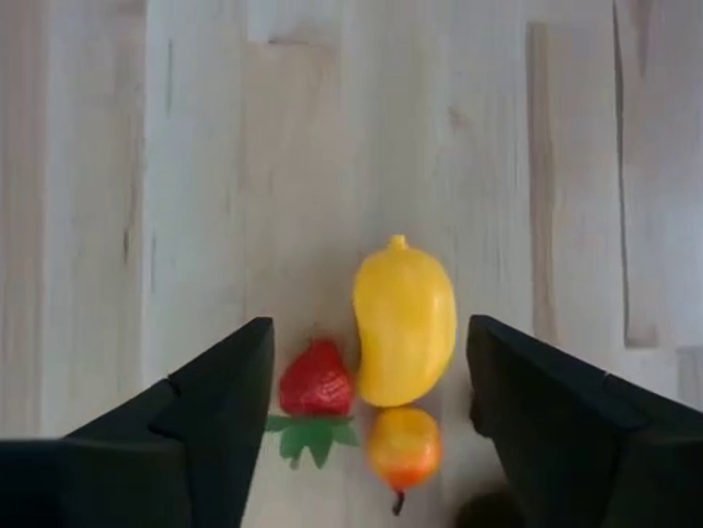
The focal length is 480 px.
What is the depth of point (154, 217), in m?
0.212
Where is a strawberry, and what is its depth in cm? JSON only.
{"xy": [317, 383], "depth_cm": 19.2}
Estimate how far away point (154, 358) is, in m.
0.210
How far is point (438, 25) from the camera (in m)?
0.221
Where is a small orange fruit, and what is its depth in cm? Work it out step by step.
Position in the image: (404, 443)
Edge pixels: (387, 409), (421, 481)
Span in pixels = √((421 - 387)² + (481 - 409)²) = 80 px
Actual span ≈ 3.1 cm
Distance from the camera = focal length × actual span / span in pixels = 480 × 3.1 / 80 = 18.6 cm
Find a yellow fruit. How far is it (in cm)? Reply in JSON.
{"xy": [404, 323], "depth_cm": 18.4}
